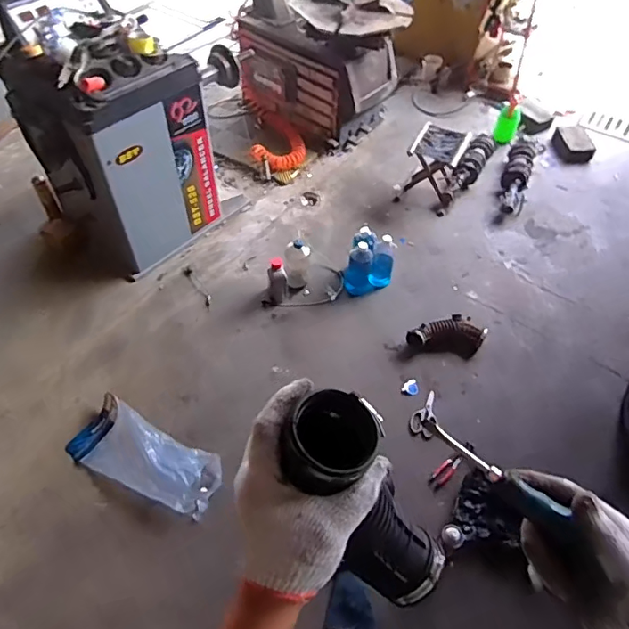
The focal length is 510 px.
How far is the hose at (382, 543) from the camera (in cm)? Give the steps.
Endpoints: (305, 393), (404, 606)
Actual span: about 22.6 cm
Span in the image = sqrt((404 - 305)^2 + (606 - 393)^2) = 235 px
Distance = focal length * actual span / span in the image = 510 * 22.6 / 235 = 49.0 cm
